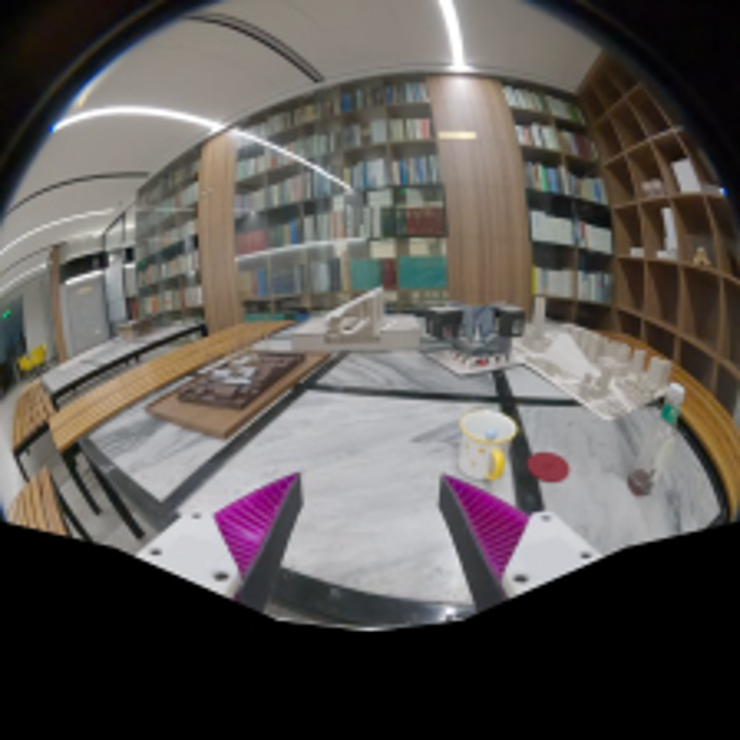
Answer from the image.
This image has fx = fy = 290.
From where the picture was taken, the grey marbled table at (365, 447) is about 0.566 m away.
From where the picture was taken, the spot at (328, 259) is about 2.624 m away.
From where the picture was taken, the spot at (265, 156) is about 2.382 m away.
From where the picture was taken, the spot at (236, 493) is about 0.435 m away.
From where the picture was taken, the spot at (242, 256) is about 2.871 m away.
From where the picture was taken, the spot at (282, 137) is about 2.254 m away.
